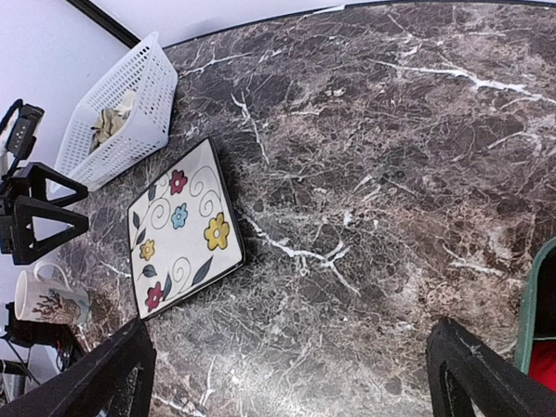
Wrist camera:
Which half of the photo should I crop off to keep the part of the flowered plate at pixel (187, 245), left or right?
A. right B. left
A
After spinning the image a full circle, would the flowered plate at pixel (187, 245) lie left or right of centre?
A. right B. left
B
